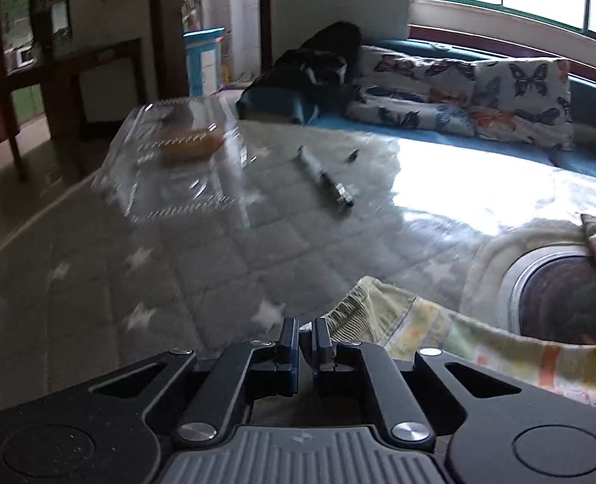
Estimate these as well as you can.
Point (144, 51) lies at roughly 212.5 cm from the camera.
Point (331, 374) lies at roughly 9.9 cm from the camera.
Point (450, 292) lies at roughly 24.7 cm from the camera.
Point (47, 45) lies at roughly 199.9 cm from the camera.
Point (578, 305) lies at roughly 22.7 cm from the camera.
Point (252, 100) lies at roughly 129.0 cm from the camera.
